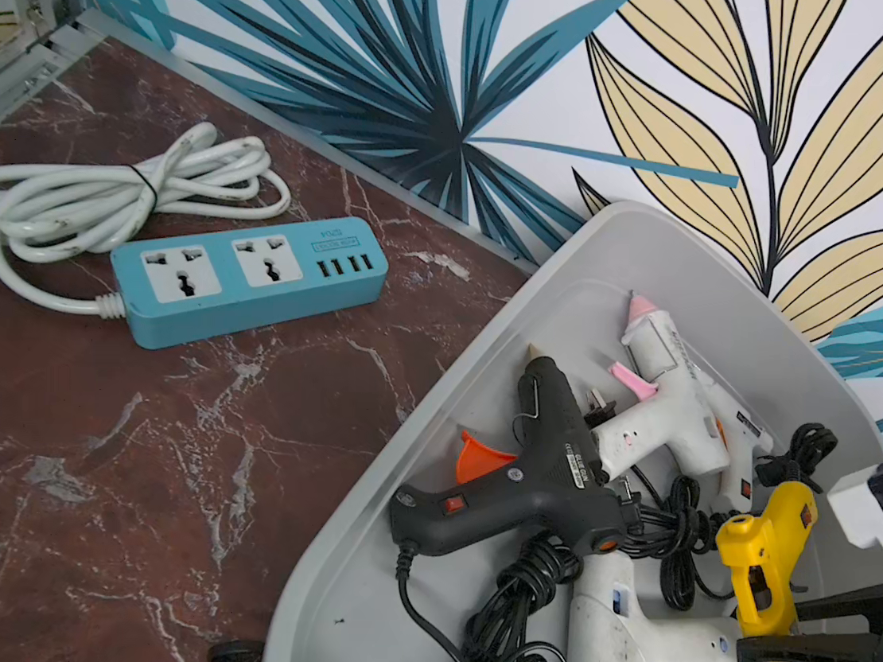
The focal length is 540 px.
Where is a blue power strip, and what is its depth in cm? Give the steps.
Location: (218, 283)
Endpoints: (123, 299), (379, 246)
Apparent size = sqrt((379 - 123)^2 + (299 - 246)^2) = 261 px
Real size ≈ 15.7 cm
Distance = focal length * real size / apparent size = 540 * 15.7 / 261 = 32.5 cm
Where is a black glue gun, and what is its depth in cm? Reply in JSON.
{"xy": [552, 488], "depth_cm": 33.0}
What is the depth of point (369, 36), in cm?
39.5
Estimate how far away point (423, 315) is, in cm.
41.4
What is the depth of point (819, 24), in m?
0.338
